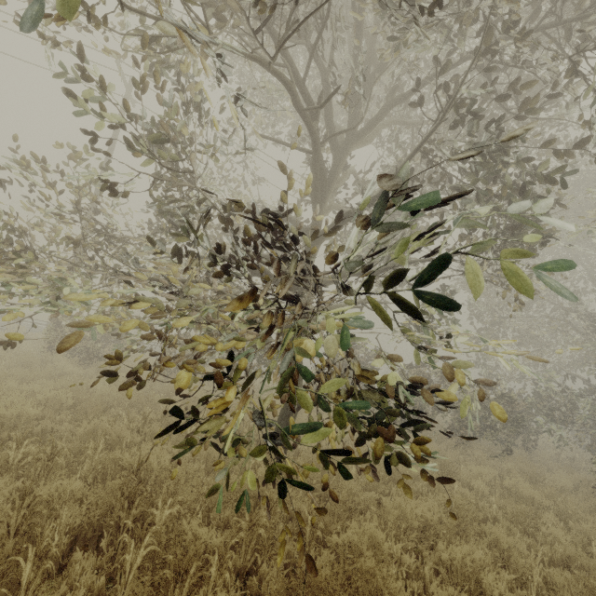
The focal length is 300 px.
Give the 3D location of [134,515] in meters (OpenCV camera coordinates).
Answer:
(-1.83, 2.43, 3.33)

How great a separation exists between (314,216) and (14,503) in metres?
4.85

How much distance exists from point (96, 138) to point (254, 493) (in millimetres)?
5225

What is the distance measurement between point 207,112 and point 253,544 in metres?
5.70

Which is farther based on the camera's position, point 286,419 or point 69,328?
point 69,328

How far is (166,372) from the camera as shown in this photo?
1210cm

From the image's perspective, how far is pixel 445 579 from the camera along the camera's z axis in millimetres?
3957

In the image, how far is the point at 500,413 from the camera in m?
2.04

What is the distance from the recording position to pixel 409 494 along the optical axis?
3.13 metres

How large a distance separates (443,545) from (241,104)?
21.5 ft

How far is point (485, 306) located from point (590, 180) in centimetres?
728

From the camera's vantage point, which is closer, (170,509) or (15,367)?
(170,509)

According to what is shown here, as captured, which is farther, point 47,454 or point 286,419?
point 286,419

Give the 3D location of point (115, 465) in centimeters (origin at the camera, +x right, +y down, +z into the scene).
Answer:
(-273, 251, 447)

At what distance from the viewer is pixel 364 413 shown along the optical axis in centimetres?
311

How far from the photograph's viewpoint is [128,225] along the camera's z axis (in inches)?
243

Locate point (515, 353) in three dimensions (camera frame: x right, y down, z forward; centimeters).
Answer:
(183, 47, 250)

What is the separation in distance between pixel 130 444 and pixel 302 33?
29.1 ft

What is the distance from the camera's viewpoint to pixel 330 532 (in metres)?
3.98

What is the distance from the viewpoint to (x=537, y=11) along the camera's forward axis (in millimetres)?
4984

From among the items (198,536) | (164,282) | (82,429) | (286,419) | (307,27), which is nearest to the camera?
(164,282)

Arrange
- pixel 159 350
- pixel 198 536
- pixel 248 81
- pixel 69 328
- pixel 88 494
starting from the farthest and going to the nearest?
pixel 159 350, pixel 69 328, pixel 248 81, pixel 88 494, pixel 198 536

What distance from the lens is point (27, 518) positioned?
3.05 meters
